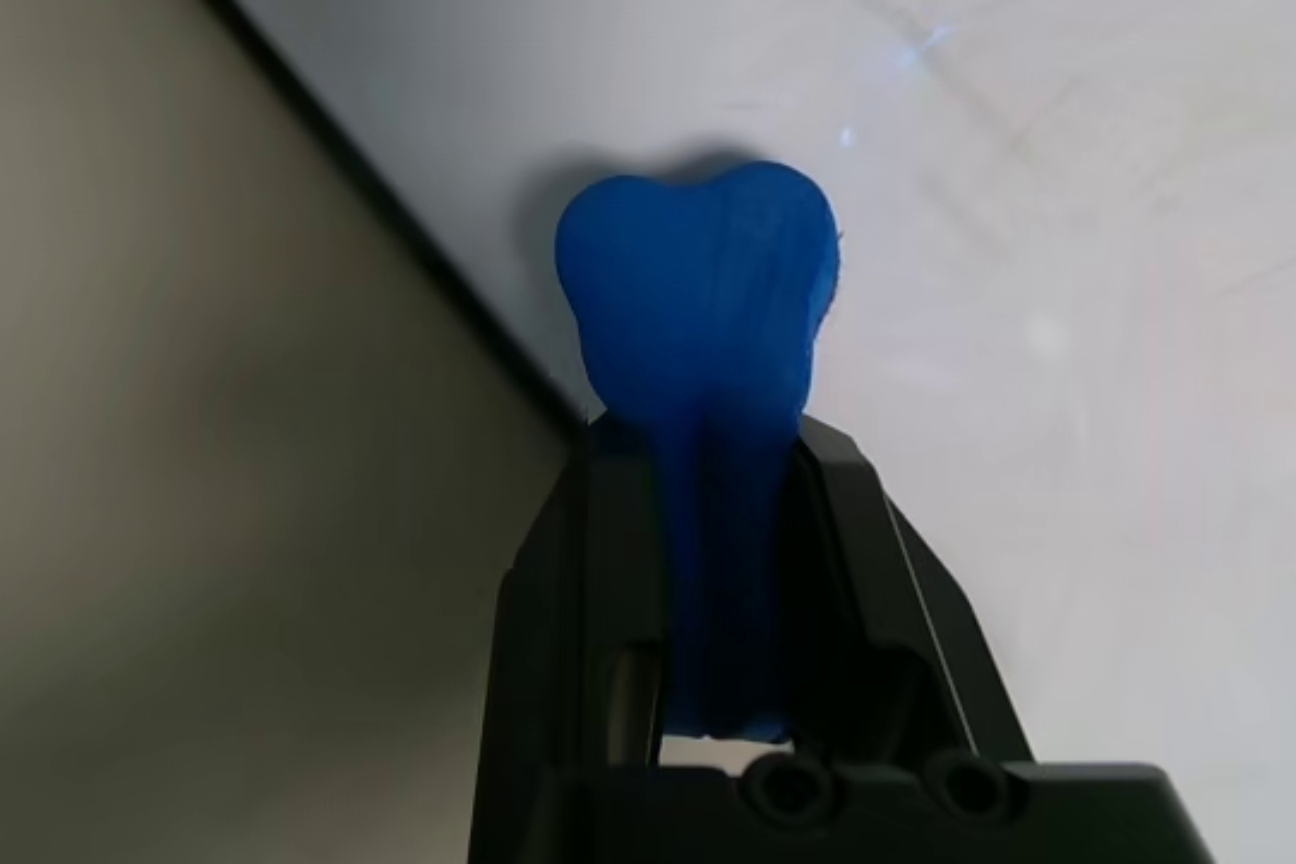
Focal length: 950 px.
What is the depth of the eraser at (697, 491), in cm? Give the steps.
Actual size: about 7.0 cm
Edge pixels: (697, 178), (697, 735)
Size in pixels = 735 - 178 = 557 px
Distance = focal length * actual size / size in pixels = 950 * 7.0 / 557 = 11.9 cm
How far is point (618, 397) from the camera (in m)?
0.118
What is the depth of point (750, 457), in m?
0.116
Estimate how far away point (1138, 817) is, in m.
0.063
